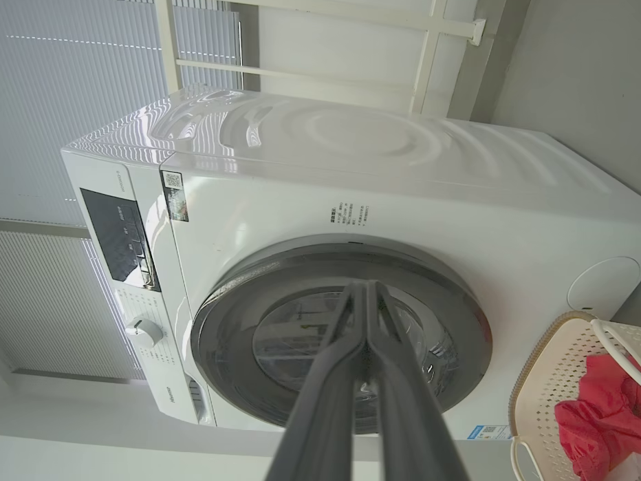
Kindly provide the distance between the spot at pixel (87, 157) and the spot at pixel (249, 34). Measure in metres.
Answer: ~0.89 m.
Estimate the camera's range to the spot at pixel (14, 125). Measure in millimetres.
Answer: ~1299 mm.
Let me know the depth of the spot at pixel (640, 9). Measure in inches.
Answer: ~19 in.
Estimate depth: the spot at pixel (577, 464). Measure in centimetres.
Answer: ~40 cm.
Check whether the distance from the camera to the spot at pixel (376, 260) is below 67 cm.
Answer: Yes.
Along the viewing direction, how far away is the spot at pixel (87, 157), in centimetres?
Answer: ~43 cm.
